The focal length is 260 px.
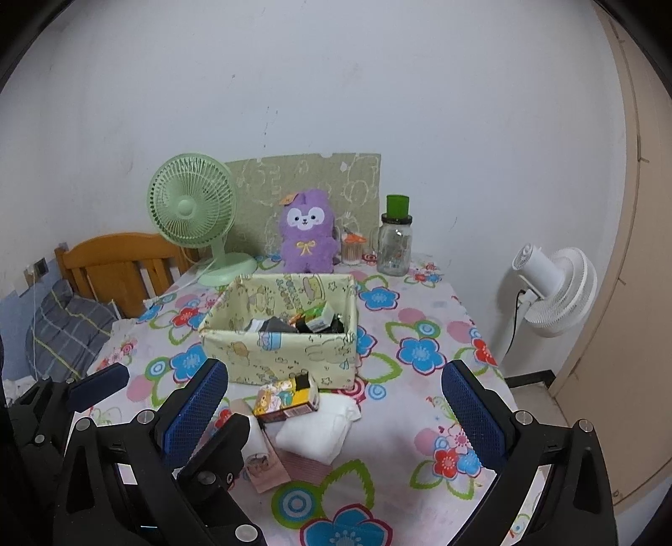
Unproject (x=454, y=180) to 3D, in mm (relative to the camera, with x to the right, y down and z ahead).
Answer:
(333, -296, 616)

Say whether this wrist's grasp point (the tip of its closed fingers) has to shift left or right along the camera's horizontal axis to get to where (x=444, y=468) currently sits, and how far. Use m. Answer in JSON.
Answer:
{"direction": "right", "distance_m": 0.121}

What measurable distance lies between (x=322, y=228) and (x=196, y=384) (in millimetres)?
549

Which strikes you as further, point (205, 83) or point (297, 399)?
point (205, 83)

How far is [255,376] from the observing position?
319 millimetres

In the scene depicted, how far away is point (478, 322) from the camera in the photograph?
2.750 ft

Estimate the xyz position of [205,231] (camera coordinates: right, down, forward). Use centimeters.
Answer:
(-27.7, -12.2, 50.0)

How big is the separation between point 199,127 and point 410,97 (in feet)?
1.919

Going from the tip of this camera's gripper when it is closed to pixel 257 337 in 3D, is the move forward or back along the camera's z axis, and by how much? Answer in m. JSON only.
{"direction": "forward", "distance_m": 0.153}

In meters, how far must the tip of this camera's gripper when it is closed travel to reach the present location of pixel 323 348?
0.159

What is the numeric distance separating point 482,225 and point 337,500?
29.98 inches

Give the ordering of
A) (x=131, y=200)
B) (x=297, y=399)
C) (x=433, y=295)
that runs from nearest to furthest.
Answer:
(x=297, y=399) → (x=433, y=295) → (x=131, y=200)

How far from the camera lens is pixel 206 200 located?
460 mm

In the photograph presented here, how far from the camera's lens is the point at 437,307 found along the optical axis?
1.609ft

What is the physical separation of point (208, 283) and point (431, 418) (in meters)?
0.568

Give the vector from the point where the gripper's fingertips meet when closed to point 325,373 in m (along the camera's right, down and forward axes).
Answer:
(-0.012, 0.069, 0.179)

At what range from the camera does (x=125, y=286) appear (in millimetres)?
792

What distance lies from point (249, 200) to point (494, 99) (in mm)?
775

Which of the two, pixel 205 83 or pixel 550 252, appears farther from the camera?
pixel 550 252

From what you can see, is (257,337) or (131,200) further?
(131,200)

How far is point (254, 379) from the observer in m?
0.323

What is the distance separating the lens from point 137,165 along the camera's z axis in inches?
23.52

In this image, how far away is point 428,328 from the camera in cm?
43.6

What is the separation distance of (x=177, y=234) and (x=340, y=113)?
1.611ft

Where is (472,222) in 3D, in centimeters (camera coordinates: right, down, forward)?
(40.8, -19.3, 66.9)

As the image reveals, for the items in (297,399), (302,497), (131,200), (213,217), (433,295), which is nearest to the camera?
(302,497)

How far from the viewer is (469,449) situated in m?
0.232
